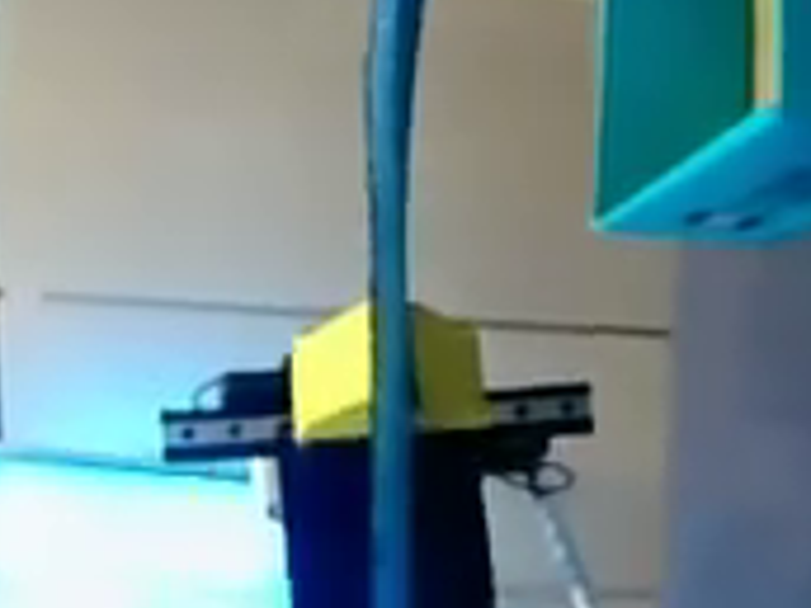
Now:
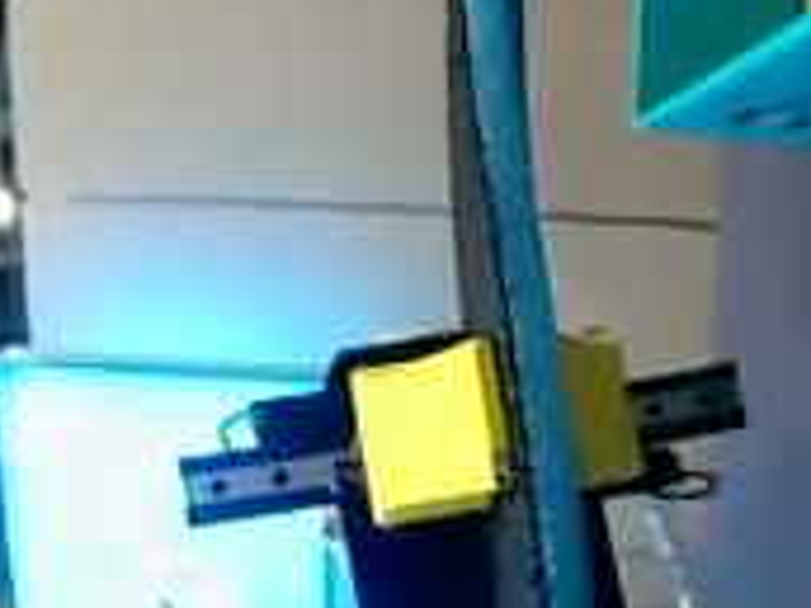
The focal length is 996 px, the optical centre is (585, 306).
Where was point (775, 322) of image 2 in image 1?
[724, 411]
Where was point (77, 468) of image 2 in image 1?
[45, 561]
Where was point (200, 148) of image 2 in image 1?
[171, 251]
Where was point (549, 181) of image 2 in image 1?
[510, 290]
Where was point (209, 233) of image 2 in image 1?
[179, 335]
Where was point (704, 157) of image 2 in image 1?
[665, 266]
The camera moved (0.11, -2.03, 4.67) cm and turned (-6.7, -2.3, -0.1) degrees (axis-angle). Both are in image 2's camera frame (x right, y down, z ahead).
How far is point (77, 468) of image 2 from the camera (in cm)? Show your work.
Same point in image 1: (45, 561)
Lens distortion: too large to triangulate
Estimated depth ≈ 164.1 cm
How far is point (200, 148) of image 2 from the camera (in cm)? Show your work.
Same point in image 1: (171, 251)
Lens distortion: too large to triangulate
Estimated depth ≈ 181.9 cm
